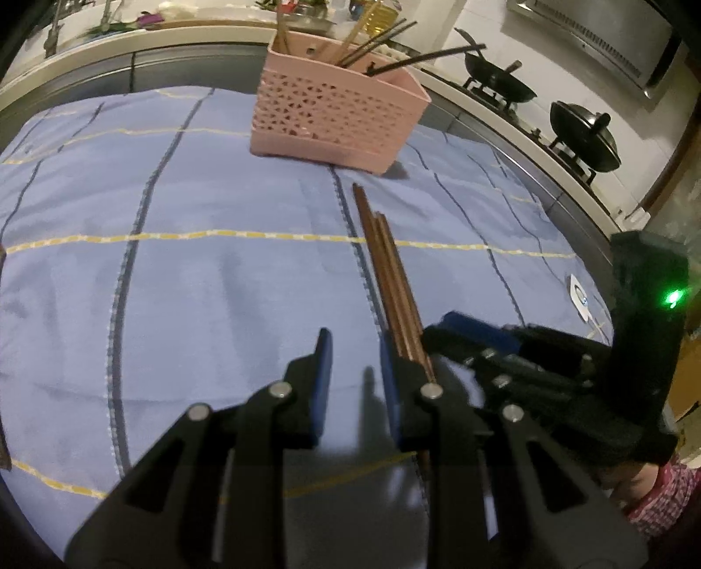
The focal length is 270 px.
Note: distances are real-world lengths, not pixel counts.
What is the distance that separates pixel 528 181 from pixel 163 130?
2.567 feet

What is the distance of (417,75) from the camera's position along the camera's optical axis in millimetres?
648

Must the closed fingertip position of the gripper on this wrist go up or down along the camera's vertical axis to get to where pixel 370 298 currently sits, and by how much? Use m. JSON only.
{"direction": "up", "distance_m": 0.020}

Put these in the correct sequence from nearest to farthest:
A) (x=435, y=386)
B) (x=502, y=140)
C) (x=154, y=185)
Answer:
(x=435, y=386) → (x=154, y=185) → (x=502, y=140)

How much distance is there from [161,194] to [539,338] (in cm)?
28.7

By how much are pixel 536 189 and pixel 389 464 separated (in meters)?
0.74

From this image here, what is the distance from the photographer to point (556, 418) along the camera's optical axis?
74mm

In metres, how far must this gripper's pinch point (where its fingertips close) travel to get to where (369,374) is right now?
0.03

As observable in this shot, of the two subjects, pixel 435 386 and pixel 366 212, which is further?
pixel 366 212

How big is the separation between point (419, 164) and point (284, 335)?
12.34 inches

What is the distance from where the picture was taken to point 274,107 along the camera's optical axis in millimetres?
193

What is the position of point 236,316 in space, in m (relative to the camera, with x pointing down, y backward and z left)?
(0.022, -0.136, 0.064)

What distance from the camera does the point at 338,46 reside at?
21.8 centimetres

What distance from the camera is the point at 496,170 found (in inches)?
20.61

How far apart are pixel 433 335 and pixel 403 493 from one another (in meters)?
0.10

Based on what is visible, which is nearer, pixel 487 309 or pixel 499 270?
pixel 487 309

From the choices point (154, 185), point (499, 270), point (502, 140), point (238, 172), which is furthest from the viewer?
point (502, 140)

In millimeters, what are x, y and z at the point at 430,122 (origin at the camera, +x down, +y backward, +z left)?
(-470, -707, -230)

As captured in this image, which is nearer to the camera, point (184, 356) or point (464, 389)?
point (184, 356)

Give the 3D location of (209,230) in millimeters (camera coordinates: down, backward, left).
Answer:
(-31, -159, 97)

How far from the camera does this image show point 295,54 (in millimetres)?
213

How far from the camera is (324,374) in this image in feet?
0.32

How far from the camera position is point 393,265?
7.98 inches

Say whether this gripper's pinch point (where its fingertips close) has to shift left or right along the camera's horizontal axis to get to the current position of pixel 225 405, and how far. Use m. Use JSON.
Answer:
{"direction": "left", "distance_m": 0.061}

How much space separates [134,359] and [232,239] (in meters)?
0.10

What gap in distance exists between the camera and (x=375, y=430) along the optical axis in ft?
0.43

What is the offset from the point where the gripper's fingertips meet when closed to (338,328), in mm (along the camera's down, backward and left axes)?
(-4, -29, 10)
